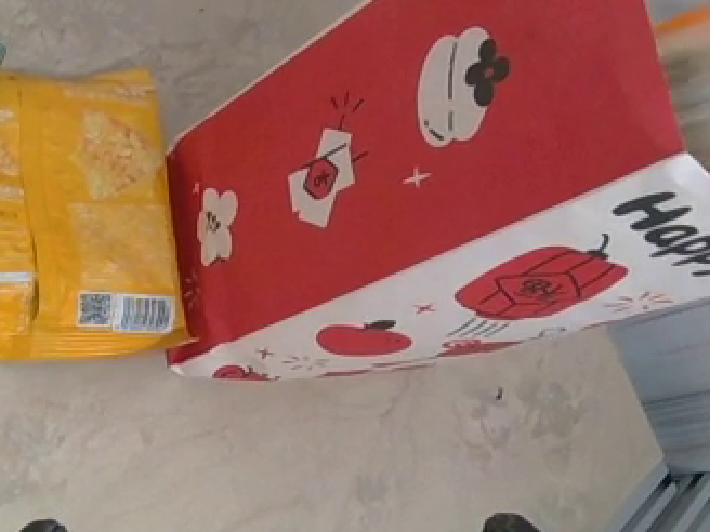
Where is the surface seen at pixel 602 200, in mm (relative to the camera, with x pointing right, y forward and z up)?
(72, 255, 19)

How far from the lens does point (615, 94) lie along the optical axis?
251 mm

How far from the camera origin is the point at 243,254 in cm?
37.4

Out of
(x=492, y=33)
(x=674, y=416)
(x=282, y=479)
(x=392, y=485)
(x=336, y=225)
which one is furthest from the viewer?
(x=674, y=416)

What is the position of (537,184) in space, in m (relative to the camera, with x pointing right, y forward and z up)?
(0.056, 0.267, 0.025)

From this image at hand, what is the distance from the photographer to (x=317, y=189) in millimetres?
342

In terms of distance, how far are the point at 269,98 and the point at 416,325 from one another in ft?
0.392

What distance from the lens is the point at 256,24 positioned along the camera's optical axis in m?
0.532

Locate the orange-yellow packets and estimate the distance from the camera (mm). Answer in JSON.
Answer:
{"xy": [37, 219], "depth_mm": 362}

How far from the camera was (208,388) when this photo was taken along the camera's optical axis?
42.1 cm

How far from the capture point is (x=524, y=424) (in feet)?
1.955

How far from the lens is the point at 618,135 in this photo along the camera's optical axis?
9.80 inches

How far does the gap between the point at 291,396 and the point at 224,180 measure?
0.434 ft

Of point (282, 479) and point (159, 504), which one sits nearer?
point (159, 504)

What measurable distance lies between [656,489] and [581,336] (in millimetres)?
151

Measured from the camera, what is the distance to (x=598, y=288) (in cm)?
30.0

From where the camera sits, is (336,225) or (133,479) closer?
(336,225)

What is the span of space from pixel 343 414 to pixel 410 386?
6.2 centimetres
